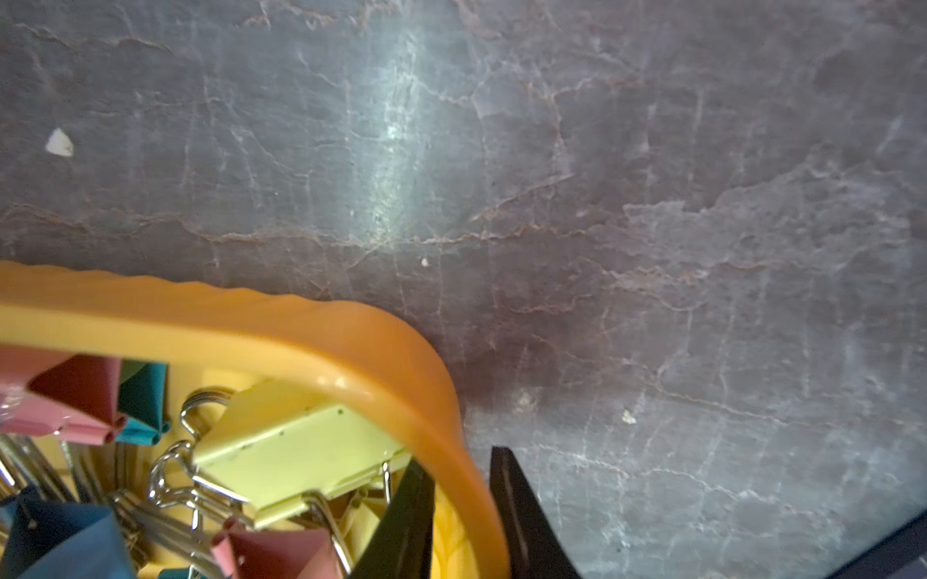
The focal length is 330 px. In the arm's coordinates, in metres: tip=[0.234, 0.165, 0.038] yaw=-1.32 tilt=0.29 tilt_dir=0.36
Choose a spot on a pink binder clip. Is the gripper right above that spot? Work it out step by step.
Pink binder clip: at (252, 553)
Where the gripper would land: (462, 412)
Offset right in the picture: about -0.062 m
Offset up in the picture: about -0.026 m
Picture right, in the arm's axes = (cos(yaw), sin(yaw)) = (cos(-1.32), sin(-1.32)) = (0.248, -0.969)
Picture up, in the arm's axes = (-sin(yaw), cos(yaw)) = (0.969, 0.248)
Move = offset right * picture right + offset up * picture up = -0.062 * (0.248, -0.969) + (-0.026) * (0.969, 0.248) = (-0.041, 0.054) m
Goal = tip + move = (0.234, 0.165) + (-0.041, 0.054) = (0.193, 0.219) m
Distance to move = sqrt((-0.041)^2 + 0.054^2) = 0.068 m
Lined up (within 0.02 m)? 0.068 >= 0.02, so no
